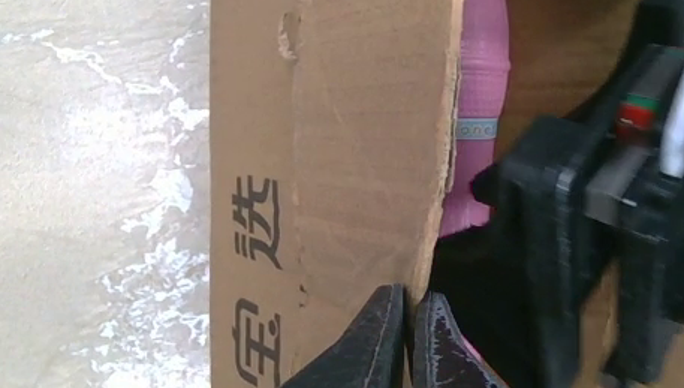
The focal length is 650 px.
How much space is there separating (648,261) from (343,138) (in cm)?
8.2

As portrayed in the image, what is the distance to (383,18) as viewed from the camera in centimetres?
14.9

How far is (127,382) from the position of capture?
316 millimetres

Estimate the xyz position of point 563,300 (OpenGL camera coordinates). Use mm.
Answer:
(59, -29, -166)

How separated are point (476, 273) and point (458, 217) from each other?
7.3cm

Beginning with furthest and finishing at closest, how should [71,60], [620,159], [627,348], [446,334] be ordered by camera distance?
[71,60] > [627,348] > [620,159] > [446,334]

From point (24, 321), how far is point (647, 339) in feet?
0.861

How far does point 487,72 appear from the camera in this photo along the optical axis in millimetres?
268

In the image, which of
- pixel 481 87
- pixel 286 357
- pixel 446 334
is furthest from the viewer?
pixel 481 87

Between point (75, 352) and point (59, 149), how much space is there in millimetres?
91

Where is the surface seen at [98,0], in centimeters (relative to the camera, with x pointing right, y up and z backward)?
(-10.3, 8.3, -29.8)

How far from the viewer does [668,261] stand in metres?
0.151

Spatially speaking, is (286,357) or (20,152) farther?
(20,152)

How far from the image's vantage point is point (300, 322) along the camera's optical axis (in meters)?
0.187

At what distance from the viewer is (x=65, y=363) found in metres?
0.311

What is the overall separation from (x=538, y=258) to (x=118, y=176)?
208mm

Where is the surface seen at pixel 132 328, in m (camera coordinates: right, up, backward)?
(-0.094, -0.062, -0.314)

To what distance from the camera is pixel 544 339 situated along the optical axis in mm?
179

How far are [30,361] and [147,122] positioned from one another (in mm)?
118

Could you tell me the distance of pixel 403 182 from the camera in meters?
0.144

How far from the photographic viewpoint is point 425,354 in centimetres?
9.9

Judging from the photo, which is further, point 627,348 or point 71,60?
point 71,60

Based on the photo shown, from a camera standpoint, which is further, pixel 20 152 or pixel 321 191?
pixel 20 152
